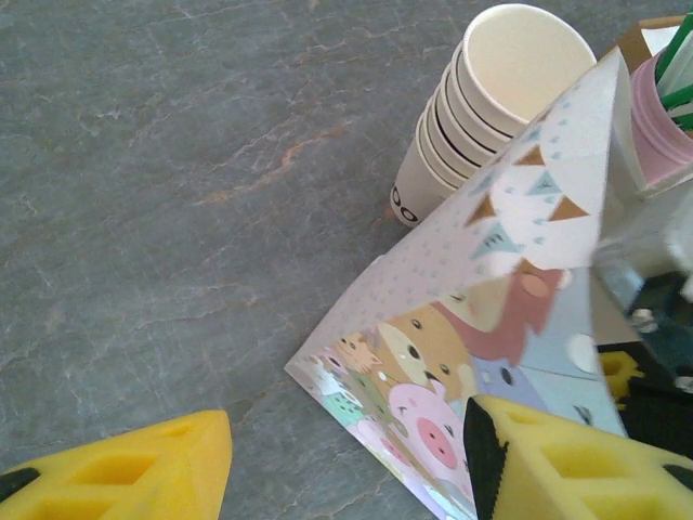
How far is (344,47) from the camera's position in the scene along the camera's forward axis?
0.468m

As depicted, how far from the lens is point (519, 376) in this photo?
0.129 metres

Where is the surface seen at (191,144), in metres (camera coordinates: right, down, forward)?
(-0.142, -0.110, 0.402)

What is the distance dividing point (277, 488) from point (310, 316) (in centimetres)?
13.9

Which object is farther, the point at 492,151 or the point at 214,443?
the point at 492,151

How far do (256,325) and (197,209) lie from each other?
11.8 centimetres

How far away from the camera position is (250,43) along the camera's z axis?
1.464 ft

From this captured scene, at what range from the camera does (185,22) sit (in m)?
0.438

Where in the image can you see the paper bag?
(476,326)

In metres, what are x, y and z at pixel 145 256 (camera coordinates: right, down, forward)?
(-0.169, -0.004, 0.366)

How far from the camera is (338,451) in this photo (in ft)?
1.156

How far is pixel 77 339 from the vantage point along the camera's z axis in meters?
0.338

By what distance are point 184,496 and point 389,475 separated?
0.325 meters

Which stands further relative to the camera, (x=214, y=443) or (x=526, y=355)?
(x=526, y=355)

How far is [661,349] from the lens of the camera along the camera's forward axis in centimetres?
10.9

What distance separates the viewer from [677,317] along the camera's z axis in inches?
4.04

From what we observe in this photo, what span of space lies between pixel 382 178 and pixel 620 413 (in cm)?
32.3

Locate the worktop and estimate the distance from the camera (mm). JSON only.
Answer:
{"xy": [164, 163], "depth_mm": 392}
